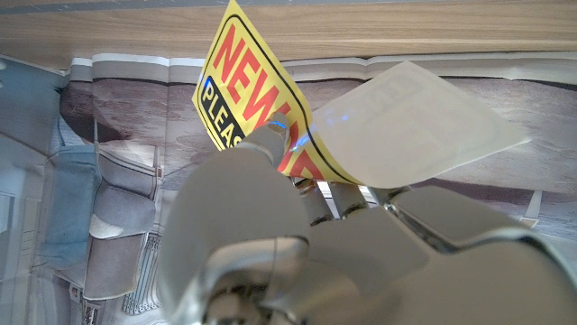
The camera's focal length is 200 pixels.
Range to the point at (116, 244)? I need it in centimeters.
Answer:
51.9
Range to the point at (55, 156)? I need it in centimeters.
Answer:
62.2
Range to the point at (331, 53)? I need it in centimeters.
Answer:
40.1
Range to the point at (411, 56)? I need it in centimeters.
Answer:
38.0
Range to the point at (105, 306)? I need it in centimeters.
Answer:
52.8
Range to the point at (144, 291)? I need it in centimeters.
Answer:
48.2
